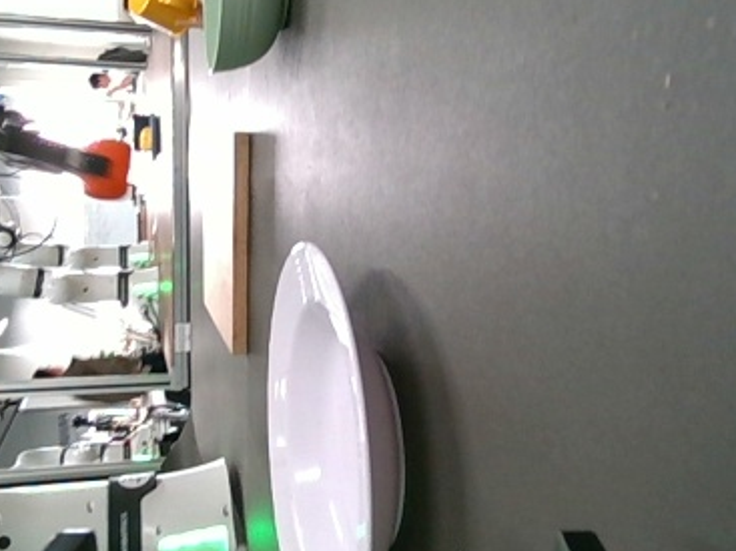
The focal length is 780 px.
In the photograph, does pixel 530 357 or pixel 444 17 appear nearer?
pixel 530 357

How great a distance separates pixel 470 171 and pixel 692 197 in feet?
0.405

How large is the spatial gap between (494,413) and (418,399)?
2.97 inches

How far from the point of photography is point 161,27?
3.539 ft

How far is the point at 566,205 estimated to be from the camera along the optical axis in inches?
9.04

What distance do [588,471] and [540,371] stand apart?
0.036m

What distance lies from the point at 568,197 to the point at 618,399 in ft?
0.200

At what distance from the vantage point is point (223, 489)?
918 mm

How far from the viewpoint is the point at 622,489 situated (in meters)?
0.204

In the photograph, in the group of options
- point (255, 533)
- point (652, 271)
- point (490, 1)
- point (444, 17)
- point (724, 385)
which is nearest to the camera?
point (724, 385)

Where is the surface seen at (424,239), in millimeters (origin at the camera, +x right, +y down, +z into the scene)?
(24, -16, 338)

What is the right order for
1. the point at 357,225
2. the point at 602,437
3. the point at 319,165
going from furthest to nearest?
the point at 319,165, the point at 357,225, the point at 602,437

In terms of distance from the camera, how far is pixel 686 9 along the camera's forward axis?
180 mm

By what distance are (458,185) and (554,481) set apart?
122 millimetres

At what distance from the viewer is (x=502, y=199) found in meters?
0.269

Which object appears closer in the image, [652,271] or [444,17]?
[652,271]

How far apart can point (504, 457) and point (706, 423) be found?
103mm

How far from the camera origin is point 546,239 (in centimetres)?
24.1

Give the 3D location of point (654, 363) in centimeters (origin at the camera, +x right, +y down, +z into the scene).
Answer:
(7.1, 2.2, 19.2)

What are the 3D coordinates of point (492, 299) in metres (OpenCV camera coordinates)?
(0.044, 0.009, 0.276)

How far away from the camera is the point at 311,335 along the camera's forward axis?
448 millimetres

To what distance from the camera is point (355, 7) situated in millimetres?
438

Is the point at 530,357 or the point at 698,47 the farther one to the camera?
the point at 530,357
